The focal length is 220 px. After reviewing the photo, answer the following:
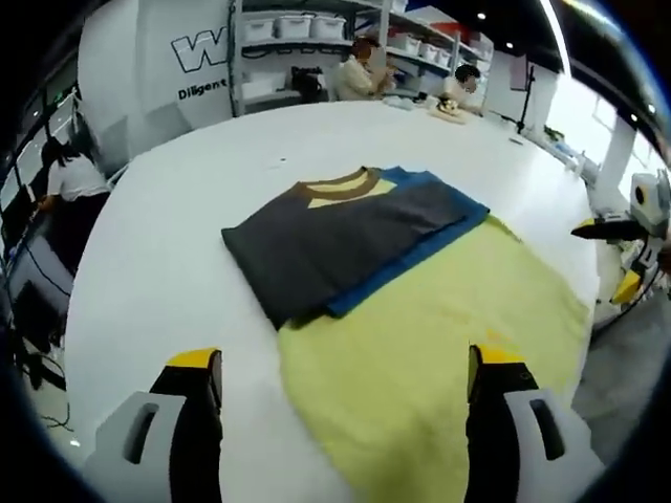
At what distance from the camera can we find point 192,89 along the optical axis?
55.76 inches

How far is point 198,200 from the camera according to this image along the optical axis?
30.1cm

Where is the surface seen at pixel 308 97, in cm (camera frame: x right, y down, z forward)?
(-29.1, -140.8, 167.9)

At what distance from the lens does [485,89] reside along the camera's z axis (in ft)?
9.734

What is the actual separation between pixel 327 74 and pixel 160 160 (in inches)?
65.15

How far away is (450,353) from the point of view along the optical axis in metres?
0.159

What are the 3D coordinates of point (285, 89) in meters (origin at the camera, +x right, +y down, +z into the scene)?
(-0.543, -1.603, 1.732)

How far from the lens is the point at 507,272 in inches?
8.64

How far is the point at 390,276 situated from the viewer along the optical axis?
8.33 inches

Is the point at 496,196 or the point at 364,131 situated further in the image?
the point at 364,131

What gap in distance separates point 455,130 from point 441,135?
18.7cm

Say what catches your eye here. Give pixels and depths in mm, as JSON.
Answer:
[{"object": "yellow template", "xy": [440, 346], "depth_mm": 164}, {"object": "folded garment", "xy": [341, 236], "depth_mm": 241}, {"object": "white table", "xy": [168, 272], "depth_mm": 204}]

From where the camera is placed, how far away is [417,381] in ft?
0.474

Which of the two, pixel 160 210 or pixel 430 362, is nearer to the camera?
pixel 430 362

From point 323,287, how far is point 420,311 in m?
0.091

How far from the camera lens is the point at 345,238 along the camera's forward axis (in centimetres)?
23.9

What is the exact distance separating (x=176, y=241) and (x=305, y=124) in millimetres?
518
